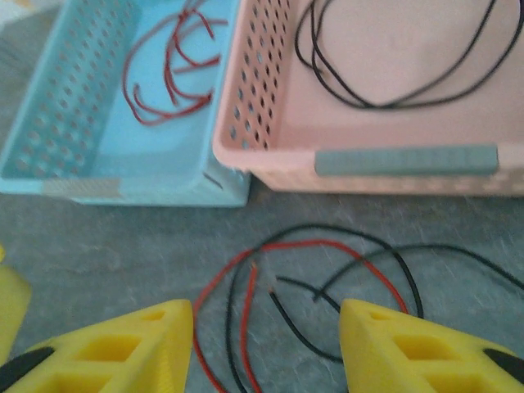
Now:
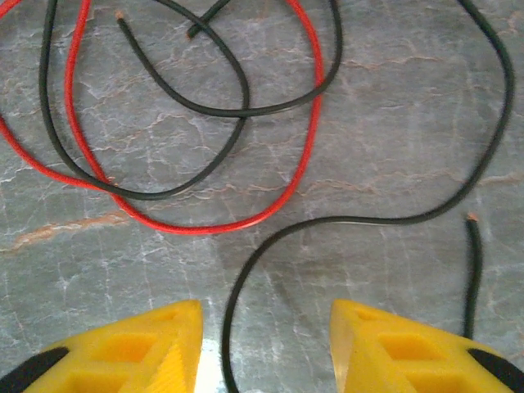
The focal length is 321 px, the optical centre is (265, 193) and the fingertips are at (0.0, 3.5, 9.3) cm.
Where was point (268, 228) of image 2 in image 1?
out of view
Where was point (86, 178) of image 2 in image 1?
out of view
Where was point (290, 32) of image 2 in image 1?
[382, 293]
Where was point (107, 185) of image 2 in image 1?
out of view
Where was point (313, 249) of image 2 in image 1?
out of view
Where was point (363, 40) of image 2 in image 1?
[437, 296]
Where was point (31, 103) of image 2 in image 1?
[219, 347]
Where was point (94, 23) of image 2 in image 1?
[255, 294]
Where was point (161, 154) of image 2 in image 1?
[304, 387]
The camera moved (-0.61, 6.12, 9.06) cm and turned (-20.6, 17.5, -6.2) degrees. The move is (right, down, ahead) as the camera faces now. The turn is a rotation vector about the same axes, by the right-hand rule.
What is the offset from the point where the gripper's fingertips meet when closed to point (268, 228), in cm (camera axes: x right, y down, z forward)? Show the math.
Match in image 1: out of view, so can't triangulate
Depth ≈ 14.1 cm
Right of the camera = (x − centre x) × depth / focal length = (268 − 265) × 14.1 / 321 = 0.1 cm
Down from the camera = (y − centre y) × depth / focal length = (228 − 193) × 14.1 / 321 = 1.5 cm
Offset = (right, down, depth) − fingertips = (0.1, 1.5, 14.1) − (0.0, 3.5, 9.3) = (0.1, -2.0, 4.8) cm
If I closed now, would that point be between the fingertips? no
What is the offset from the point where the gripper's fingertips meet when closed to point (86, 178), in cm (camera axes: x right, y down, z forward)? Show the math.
Match in image 1: out of view, so can't triangulate
Depth ≈ 13.8 cm
Right of the camera = (x − centre x) × depth / focal length = (86 − 265) × 13.8 / 321 = -7.7 cm
Down from the camera = (y − centre y) × depth / focal length = (178 − 193) × 13.8 / 321 = -0.6 cm
Offset = (right, down, depth) − fingertips = (-7.7, -0.6, 13.8) − (0.0, 3.5, 9.3) = (-7.7, -4.1, 4.5) cm
If I closed now, would that point be between the fingertips? no
